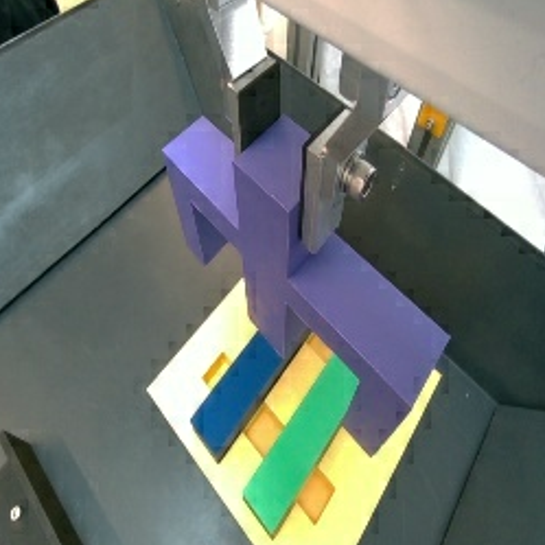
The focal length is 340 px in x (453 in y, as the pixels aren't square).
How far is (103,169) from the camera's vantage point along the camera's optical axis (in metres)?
0.51

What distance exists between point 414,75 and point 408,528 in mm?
401

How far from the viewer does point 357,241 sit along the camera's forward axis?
0.48 metres

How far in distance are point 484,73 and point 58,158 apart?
0.55 meters

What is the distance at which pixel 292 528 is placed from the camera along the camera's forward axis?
1.039 feet

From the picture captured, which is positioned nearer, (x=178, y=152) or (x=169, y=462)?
(x=178, y=152)

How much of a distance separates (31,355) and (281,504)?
35.1cm

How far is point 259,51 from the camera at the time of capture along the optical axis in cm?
13.5

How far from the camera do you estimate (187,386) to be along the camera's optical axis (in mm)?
367

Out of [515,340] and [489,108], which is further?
[515,340]

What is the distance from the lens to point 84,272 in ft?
1.58

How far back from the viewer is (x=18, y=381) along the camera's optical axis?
41.7cm

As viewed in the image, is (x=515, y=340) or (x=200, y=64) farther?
(x=200, y=64)

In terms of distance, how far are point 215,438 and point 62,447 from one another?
0.20 meters

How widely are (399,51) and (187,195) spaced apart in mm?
154

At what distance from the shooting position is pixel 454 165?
0.51 metres

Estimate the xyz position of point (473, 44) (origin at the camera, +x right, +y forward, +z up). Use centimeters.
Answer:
(3.4, 5.8, 2.9)

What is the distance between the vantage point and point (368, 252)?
0.48 metres

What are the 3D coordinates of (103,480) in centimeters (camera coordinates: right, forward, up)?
(-18.8, 37.6, -17.5)

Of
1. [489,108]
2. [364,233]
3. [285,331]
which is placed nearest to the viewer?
[489,108]

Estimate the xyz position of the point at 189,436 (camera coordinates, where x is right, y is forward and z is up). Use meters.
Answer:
(-0.085, 0.346, -0.126)

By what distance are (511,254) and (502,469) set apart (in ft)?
0.57

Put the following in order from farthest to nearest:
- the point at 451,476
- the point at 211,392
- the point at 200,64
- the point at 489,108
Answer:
the point at 200,64, the point at 451,476, the point at 211,392, the point at 489,108
